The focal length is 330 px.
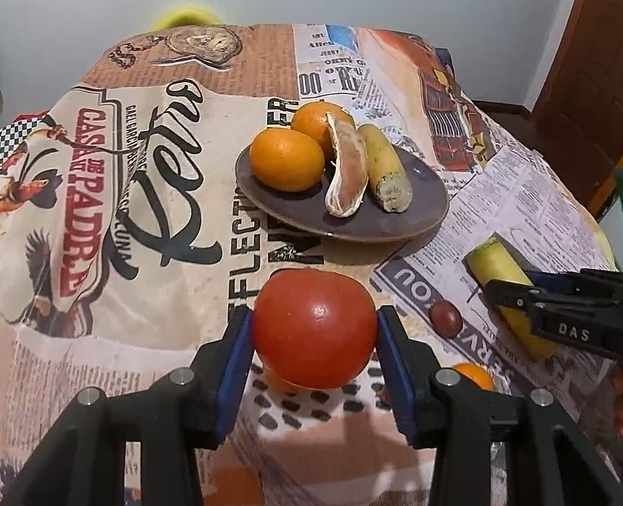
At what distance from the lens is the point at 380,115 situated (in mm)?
387

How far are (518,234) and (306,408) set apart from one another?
26.0 cm

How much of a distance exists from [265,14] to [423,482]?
1.380 metres

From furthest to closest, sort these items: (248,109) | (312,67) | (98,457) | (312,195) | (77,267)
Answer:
(312,67)
(248,109)
(312,195)
(77,267)
(98,457)

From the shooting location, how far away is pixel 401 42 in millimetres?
500

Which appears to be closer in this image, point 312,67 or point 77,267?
point 77,267

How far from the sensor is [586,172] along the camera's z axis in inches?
56.69

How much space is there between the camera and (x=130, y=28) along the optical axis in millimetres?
867

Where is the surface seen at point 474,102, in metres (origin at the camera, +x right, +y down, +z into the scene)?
(0.988, -0.894, 1.653)

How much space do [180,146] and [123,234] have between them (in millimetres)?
122

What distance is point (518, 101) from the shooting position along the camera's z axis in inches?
68.84

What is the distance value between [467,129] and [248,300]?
380 millimetres

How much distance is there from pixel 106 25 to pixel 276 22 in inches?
26.75

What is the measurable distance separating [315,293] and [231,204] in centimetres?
17.9

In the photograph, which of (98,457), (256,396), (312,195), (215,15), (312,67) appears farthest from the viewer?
(215,15)

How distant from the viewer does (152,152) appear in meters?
0.271

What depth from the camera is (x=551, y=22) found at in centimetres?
122.7

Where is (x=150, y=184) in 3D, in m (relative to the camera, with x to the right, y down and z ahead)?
(-0.141, -0.058, 0.257)

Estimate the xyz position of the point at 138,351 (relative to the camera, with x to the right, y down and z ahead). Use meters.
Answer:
(-0.111, 0.065, 0.182)

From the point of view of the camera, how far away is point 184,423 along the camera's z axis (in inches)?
2.60

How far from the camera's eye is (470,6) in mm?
1125

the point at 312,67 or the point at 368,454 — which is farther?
the point at 312,67

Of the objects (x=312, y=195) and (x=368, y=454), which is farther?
(x=312, y=195)
